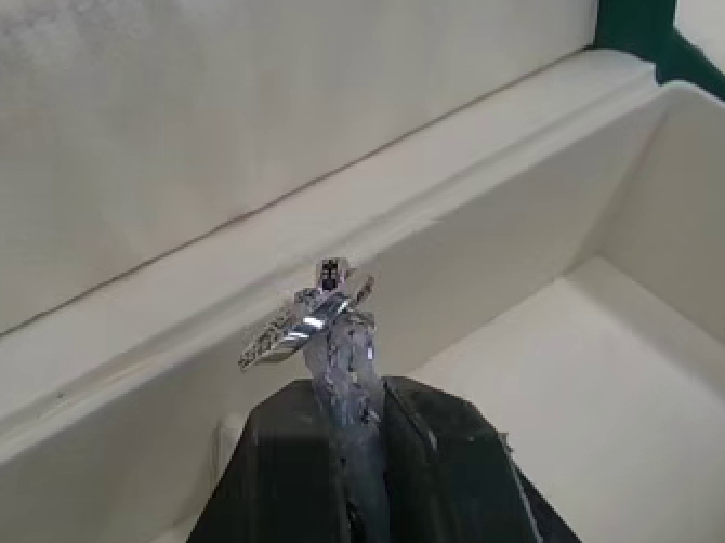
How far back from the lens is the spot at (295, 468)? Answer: 72 millimetres
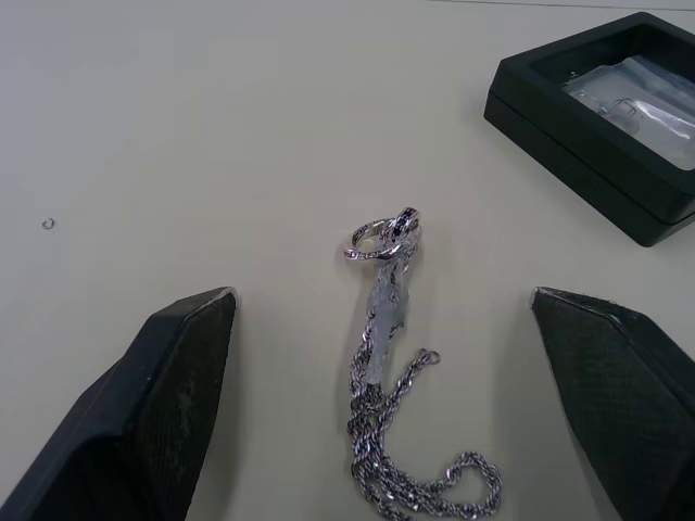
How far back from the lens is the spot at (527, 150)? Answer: 138 millimetres
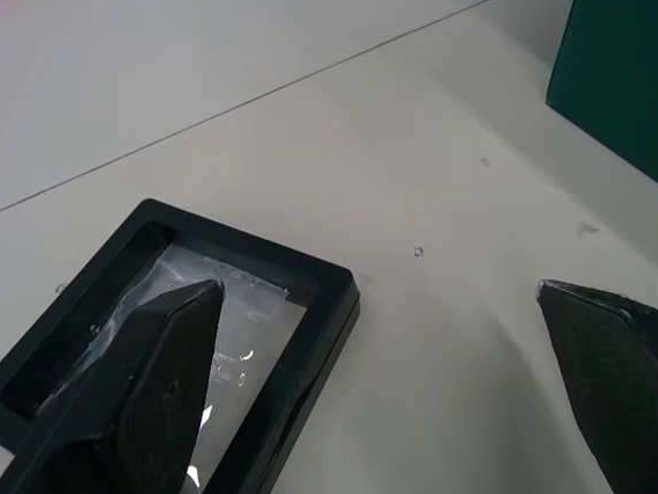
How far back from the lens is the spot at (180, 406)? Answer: 75 millimetres
